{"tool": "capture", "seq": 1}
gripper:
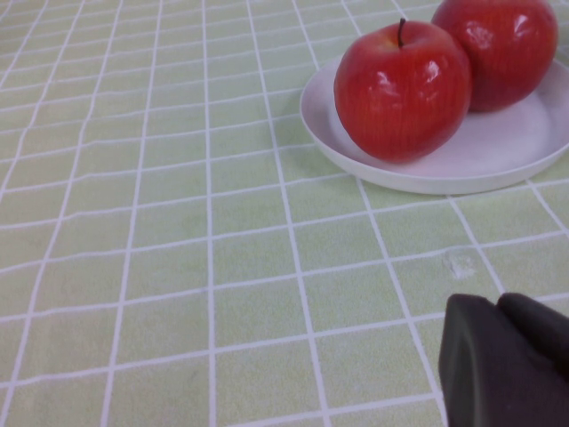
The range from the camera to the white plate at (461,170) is 34 centimeters.
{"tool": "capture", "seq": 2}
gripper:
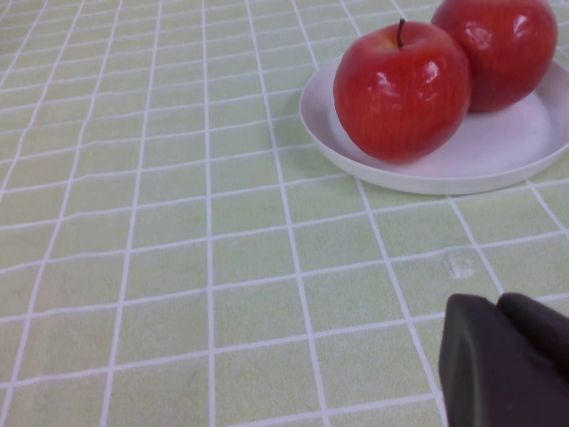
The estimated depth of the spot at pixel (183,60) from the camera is 50 centimeters.
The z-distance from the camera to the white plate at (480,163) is 34 centimeters.
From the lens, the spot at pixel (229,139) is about 40 centimeters away.
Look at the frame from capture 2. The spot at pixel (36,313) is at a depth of 29 centimeters.
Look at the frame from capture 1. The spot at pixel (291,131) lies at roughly 40 centimeters from the camera.
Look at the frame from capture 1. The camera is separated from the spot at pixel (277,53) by 49 centimeters.
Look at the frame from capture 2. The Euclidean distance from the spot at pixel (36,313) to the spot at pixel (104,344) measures 5 centimeters.
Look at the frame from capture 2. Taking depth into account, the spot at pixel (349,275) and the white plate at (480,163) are 12 centimeters apart.
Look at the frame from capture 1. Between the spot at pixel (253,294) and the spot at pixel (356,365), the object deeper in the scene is the spot at pixel (253,294).
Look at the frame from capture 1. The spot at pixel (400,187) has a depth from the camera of 33 centimeters.
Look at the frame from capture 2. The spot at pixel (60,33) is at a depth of 58 centimeters.
